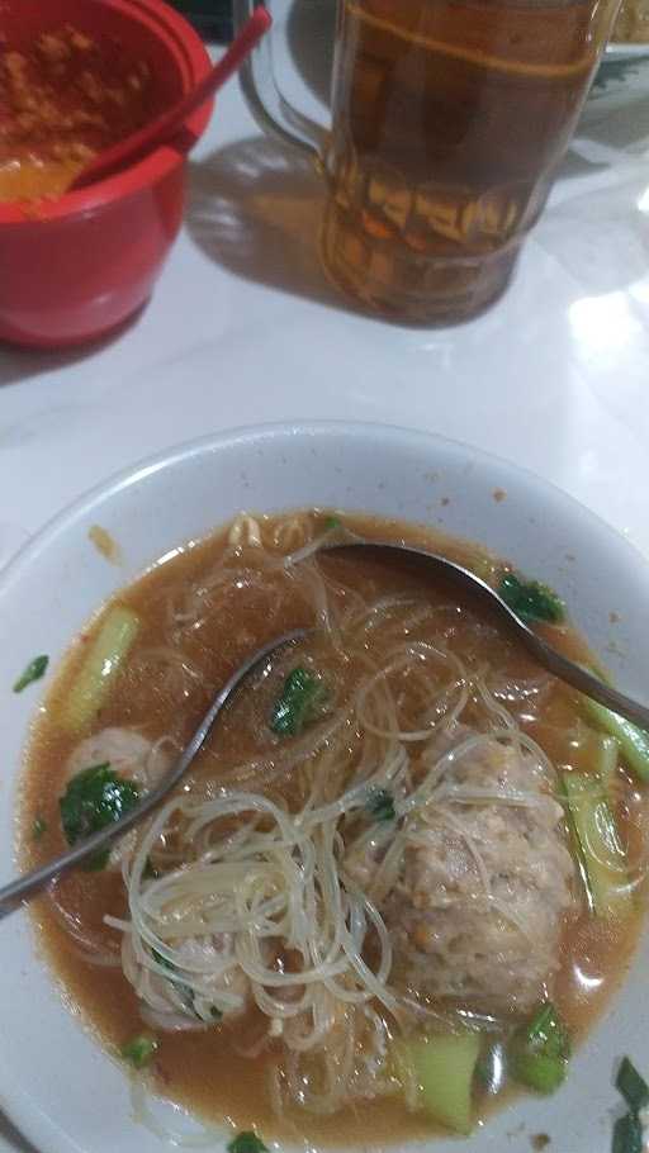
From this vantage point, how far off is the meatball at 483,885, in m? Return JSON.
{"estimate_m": 0.374}

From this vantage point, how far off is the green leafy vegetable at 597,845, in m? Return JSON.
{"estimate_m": 0.402}

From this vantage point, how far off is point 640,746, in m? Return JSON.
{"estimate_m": 0.416}

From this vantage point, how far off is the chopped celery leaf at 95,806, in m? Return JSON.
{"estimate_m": 0.387}

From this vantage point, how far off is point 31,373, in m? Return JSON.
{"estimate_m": 0.459}

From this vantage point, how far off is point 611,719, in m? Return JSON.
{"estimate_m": 0.420}

